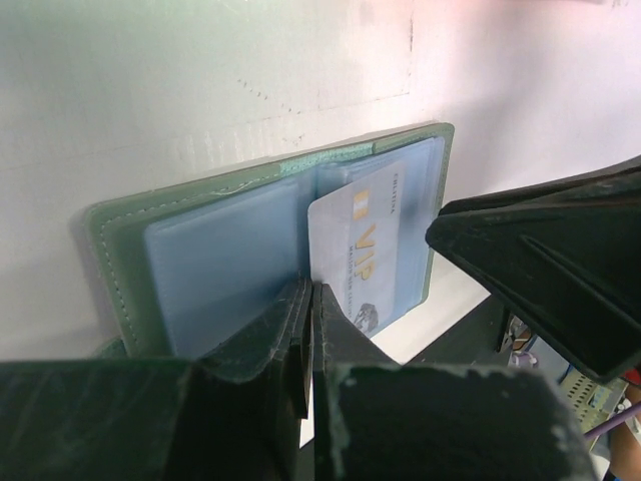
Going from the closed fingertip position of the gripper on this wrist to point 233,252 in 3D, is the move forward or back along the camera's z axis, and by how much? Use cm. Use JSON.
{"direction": "back", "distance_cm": 2.6}

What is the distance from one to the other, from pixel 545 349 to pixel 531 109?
39.4cm

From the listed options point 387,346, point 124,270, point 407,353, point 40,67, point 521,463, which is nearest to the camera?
point 521,463

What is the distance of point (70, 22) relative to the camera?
0.082 metres

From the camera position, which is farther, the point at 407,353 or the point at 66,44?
the point at 407,353

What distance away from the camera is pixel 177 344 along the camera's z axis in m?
0.121

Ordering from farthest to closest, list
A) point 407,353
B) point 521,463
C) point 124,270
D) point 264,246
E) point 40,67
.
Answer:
1. point 407,353
2. point 264,246
3. point 124,270
4. point 40,67
5. point 521,463

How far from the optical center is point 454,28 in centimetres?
16.7

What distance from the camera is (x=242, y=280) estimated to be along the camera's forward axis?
130 mm

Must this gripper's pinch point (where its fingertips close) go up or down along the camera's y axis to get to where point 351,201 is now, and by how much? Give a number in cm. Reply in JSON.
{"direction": "up", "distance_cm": 3.2}

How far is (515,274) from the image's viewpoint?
0.147 meters

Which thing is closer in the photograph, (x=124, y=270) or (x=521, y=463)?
(x=521, y=463)

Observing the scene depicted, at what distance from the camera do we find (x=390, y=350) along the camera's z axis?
23.2cm

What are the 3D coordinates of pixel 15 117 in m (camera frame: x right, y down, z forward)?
(-0.065, -0.026, 0.081)

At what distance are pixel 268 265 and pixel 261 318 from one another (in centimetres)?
3.5

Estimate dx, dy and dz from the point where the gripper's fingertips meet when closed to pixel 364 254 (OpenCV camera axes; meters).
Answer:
(0.021, -0.012, 0.012)

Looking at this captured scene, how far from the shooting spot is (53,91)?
0.084 meters

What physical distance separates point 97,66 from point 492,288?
0.475 ft

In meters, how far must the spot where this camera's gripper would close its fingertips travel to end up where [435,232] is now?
0.054

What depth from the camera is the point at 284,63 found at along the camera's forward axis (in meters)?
0.119

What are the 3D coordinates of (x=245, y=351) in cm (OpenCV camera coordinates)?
(-1.6, 2.2, 8.0)

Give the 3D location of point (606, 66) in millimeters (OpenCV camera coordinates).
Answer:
(224, -141, 308)

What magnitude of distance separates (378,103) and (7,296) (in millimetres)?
131

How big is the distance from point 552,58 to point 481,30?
0.092m

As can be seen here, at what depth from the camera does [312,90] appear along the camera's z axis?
12.9 centimetres

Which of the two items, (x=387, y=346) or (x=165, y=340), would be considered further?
(x=387, y=346)

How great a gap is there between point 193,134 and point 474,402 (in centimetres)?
10.0
